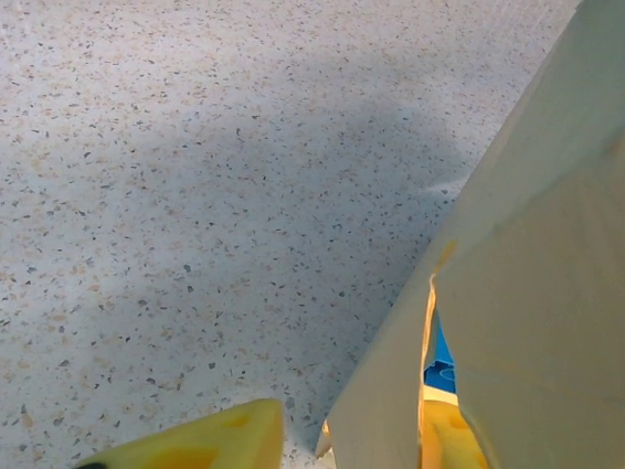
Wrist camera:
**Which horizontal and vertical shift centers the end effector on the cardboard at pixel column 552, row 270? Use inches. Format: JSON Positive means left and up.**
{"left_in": -1.0, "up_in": 1.9}

